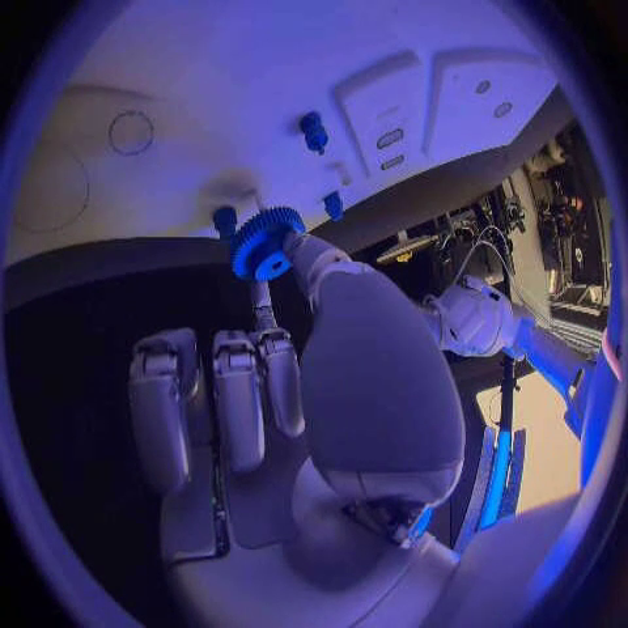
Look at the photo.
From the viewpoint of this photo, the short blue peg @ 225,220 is 14.1 cm away.
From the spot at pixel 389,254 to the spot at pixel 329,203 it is 149.0 cm.
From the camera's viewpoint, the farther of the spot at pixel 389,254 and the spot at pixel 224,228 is the spot at pixel 389,254.
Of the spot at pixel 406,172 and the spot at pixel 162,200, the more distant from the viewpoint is the spot at pixel 406,172.
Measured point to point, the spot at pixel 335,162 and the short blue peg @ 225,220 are 10.9 cm apart.
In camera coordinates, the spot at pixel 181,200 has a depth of 10.4 cm.
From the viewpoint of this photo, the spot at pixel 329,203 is 19.2 cm away.
